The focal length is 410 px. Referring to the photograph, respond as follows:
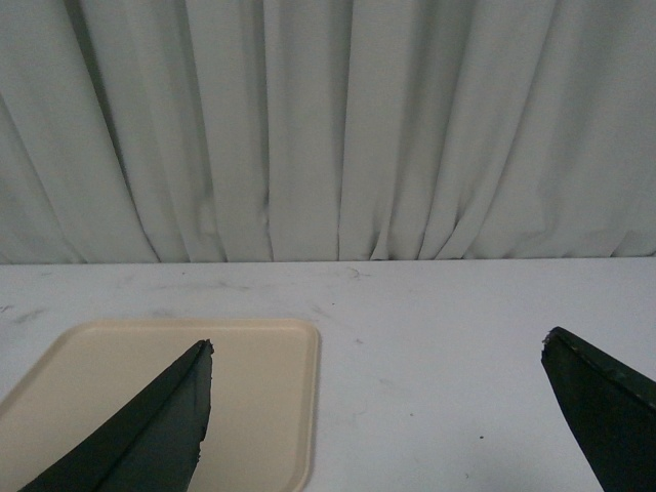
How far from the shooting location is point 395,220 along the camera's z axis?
0.570m

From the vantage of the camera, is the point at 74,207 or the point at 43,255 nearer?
the point at 74,207

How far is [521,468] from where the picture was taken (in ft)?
1.110

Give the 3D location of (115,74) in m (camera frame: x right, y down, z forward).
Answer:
(-0.247, -0.204, 0.467)

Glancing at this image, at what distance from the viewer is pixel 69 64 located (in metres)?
0.451

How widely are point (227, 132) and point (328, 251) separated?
8.91 inches

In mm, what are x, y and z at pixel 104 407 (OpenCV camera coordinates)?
(-222, 154, 398)

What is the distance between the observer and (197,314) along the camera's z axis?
526 millimetres

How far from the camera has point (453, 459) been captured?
0.347m

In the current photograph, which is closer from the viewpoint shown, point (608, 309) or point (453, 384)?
point (453, 384)

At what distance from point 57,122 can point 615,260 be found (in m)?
0.790

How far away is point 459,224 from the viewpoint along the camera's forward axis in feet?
1.855

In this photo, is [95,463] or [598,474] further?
[598,474]

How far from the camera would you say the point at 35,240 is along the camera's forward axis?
1.988 ft

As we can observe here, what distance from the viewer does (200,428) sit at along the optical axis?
0.089 metres

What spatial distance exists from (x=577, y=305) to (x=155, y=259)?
60.6 cm

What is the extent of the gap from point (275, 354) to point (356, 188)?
9.14 inches

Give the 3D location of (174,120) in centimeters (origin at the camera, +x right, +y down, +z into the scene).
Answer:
(-18.0, -15.3, 47.6)

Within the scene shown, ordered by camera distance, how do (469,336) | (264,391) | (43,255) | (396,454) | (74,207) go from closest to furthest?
1. (396,454)
2. (264,391)
3. (469,336)
4. (74,207)
5. (43,255)

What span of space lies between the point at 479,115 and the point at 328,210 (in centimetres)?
22.2

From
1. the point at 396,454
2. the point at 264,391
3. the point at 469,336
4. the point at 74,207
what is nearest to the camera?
the point at 396,454

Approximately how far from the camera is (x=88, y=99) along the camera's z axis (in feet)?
1.558

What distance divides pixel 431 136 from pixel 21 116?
1.614 feet
